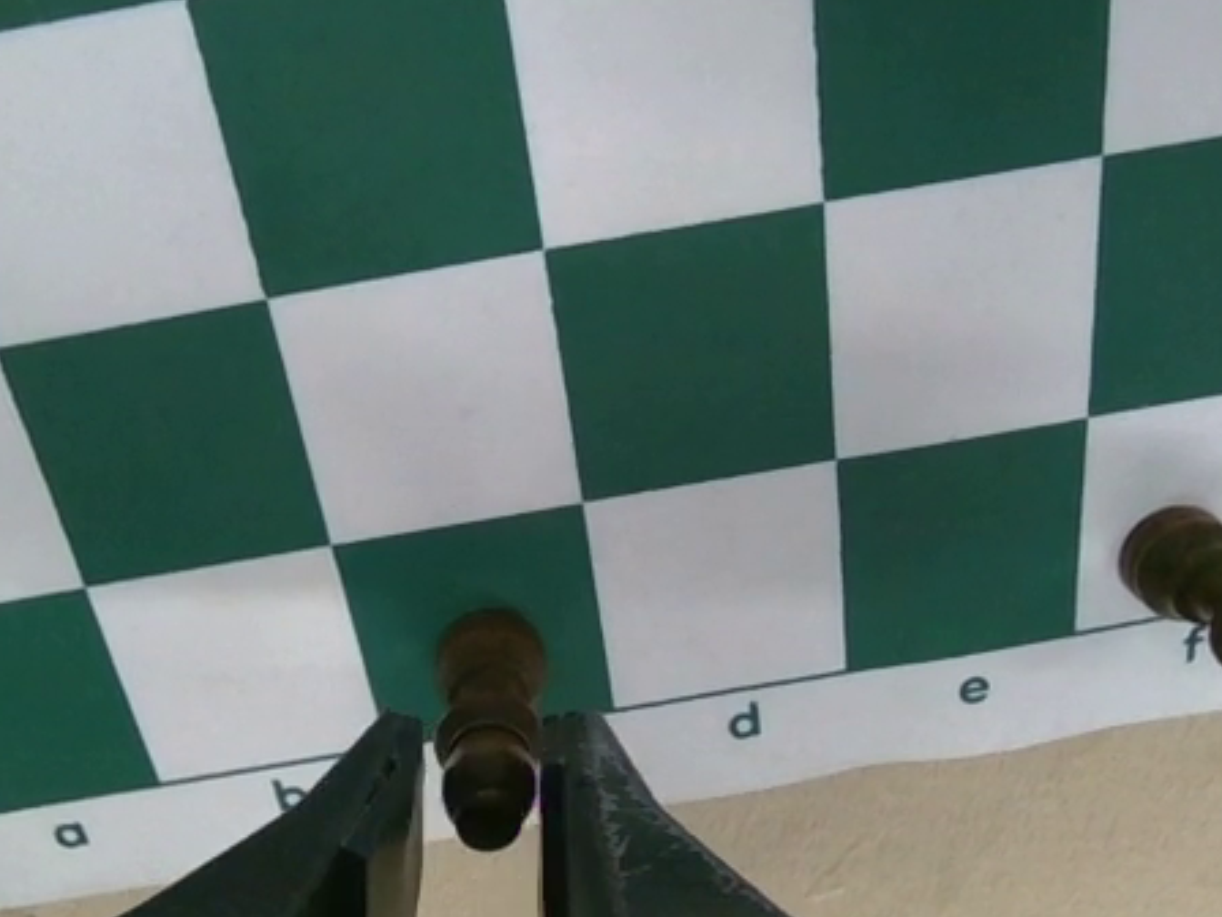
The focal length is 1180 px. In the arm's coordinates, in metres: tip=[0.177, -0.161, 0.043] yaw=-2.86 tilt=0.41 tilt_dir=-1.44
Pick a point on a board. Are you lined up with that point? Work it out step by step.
Board: at (216, 271)
Spot straight below the gripper: (499, 738)
Gap right in the picture ≈ -0.035 m
Gap up in the picture ≈ 0.053 m
Picture right, in the arm's axes = (cos(yaw), sin(yaw)) = (cos(-2.86), sin(-2.86)) = (-0.961, -0.278)
Picture up, in the arm's axes = (-sin(yaw), cos(yaw)) = (0.278, -0.961)
Move = gap right · picture right + gap up · picture up = -0.035 · (-0.961, -0.278) + 0.053 · (0.278, -0.961) = (0.048, -0.041) m
New position = tip + move = (0.177, -0.161) + (0.048, -0.041) = (0.225, -0.202) m
Distance to move = √(0.048² + (-0.041)²) = 0.063 m
Lined up (within 0.02 m)? 0.063 ≥ 0.02, so no
